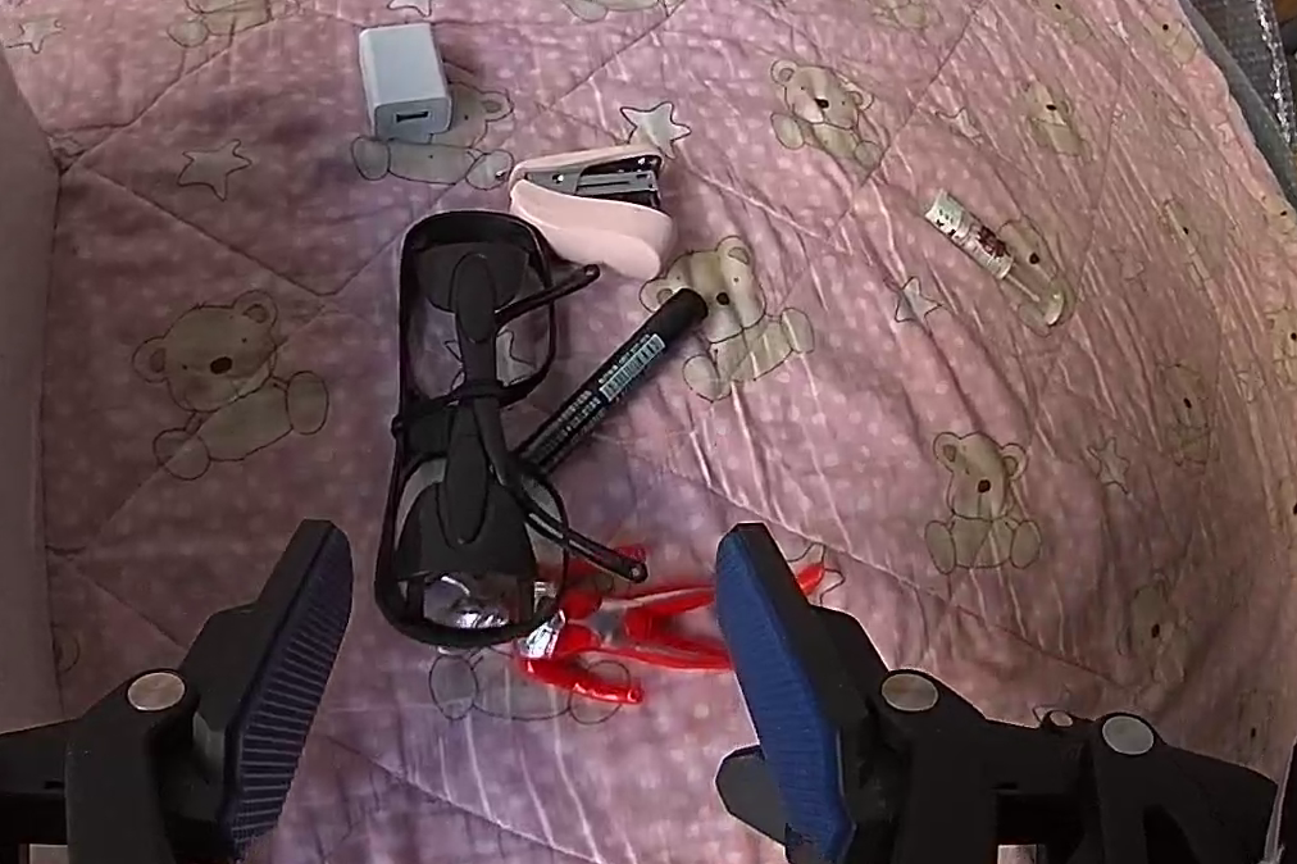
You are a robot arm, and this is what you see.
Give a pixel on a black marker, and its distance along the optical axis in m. (x=614, y=382), 0.251 m
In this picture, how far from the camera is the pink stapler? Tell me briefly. Seen from the camera, the pink stapler lies at a depth of 0.266 m.
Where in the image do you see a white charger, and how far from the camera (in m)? (x=401, y=80), 0.285 m
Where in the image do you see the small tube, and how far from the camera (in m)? (x=999, y=258), 0.309 m
